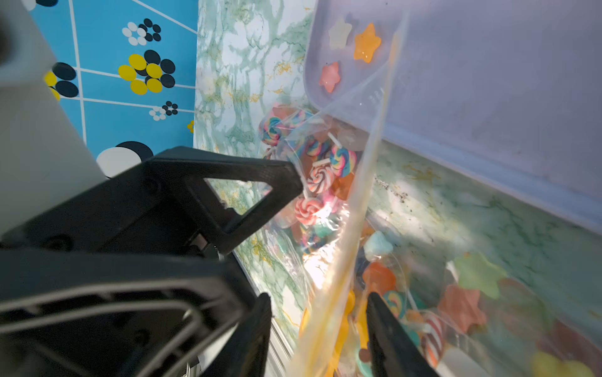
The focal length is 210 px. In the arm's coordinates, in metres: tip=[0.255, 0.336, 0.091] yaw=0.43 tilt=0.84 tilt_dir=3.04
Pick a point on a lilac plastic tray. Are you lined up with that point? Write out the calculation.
Lilac plastic tray: pixel (496, 106)
Where the gripper would land, going straight down: (384, 258)
Offset right in the image ~ 0.053 m
Offset up in the image ~ 0.087 m
Image right, in the arm's axes = (cos(yaw), sin(yaw)) = (cos(0.43), sin(0.43)) = (0.909, 0.417)
Image up, in the arm's axes = (-sin(yaw), cos(yaw)) = (-0.417, 0.909)
Move = offset right * image right + offset up * image up = 0.053 * (0.909, 0.417) + 0.087 * (-0.417, 0.909) = (0.012, 0.101) m
New position = tip + move = (0.255, 0.336) + (0.012, 0.101) = (0.267, 0.437) m
Length of the move = sqrt(0.012**2 + 0.101**2) = 0.102 m
Lined up (within 0.02 m)? 0.102 >= 0.02, so no
